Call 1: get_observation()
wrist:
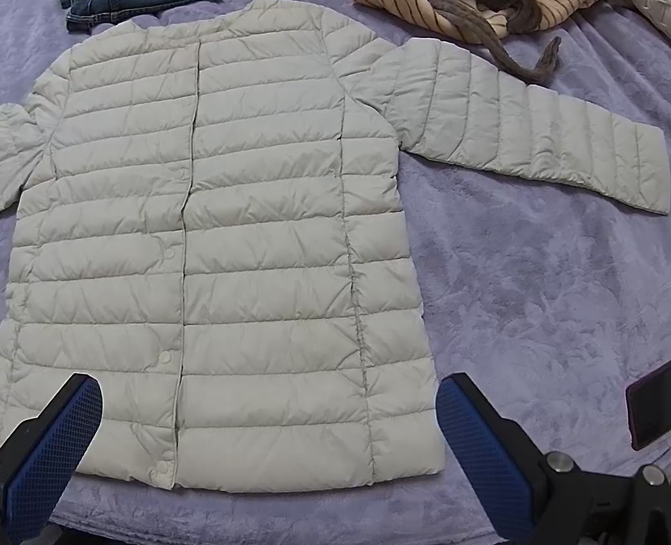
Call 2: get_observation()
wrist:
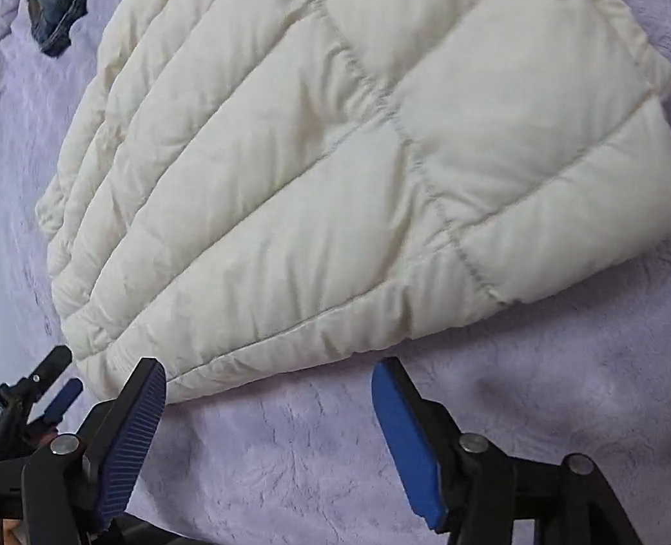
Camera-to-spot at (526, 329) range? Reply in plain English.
The spot at (526, 329) has a depth from the camera of 0.125 m.
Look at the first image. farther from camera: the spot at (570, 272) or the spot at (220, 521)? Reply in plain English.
Of the spot at (570, 272) and the spot at (220, 521), the one farther from the camera is the spot at (570, 272).
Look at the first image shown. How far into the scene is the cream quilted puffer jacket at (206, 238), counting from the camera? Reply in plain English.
The distance between the camera and the cream quilted puffer jacket at (206, 238) comes out to 0.326 m.
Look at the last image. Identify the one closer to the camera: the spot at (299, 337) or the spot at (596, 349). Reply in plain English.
When the spot at (299, 337) and the spot at (596, 349) are compared by distance to the camera, the closer is the spot at (596, 349).
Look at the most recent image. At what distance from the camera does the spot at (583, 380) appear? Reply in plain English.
Seen from the camera, the spot at (583, 380) lies at a depth of 0.114 m.
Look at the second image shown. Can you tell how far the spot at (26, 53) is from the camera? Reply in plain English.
The depth of the spot at (26, 53) is 0.497 m.
